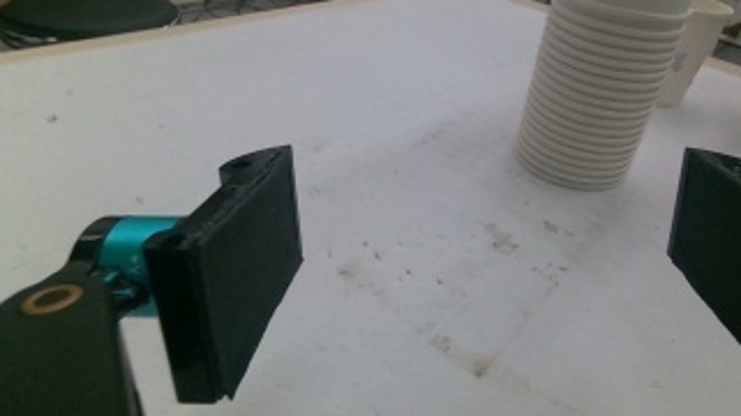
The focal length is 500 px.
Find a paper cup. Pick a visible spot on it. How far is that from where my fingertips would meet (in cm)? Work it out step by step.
Where the fingertips would meet: pixel (483, 203), depth ≈ 11.4 cm
Paper cup: pixel (712, 15), depth ≈ 36.8 cm
Ahead = object depth - fingertip depth = 36.8 - 11.4 = 25.4 cm
Right of the fingertips ≈ 19.1 cm
Down from the fingertips ≈ -12.2 cm
Total distance = √(ahead² + right² + down²) = √(25.4² + 19.1² + (-12.2)²) = 34.0 cm
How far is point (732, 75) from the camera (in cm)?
52.3
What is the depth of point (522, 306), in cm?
21.1
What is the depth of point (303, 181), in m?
0.264
